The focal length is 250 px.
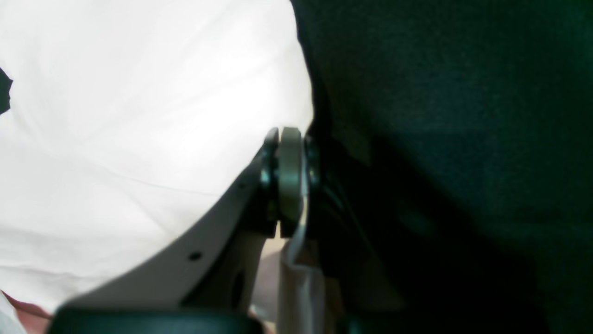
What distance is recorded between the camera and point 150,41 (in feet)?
0.487

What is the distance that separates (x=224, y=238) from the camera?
0.209ft

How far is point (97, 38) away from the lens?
15.4 cm

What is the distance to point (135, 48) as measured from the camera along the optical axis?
0.151 meters

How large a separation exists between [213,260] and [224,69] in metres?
0.118

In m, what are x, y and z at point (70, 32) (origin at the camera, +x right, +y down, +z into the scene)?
(-0.142, -0.084, 0.156)

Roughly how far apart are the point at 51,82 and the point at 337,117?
0.601 ft

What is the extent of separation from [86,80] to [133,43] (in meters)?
0.042

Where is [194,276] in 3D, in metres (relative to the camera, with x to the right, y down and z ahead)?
(-0.021, 0.022, 0.052)

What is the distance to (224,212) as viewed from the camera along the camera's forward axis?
0.242 feet

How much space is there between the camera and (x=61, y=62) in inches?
6.37

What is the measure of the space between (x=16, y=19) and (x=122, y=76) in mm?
82

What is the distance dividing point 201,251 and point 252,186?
31mm

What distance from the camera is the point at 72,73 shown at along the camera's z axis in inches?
6.36

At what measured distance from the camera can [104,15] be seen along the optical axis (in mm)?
148

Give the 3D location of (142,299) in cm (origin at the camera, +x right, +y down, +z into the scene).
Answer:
(-2.8, 2.4, 4.6)

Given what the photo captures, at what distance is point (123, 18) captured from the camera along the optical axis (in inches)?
5.79
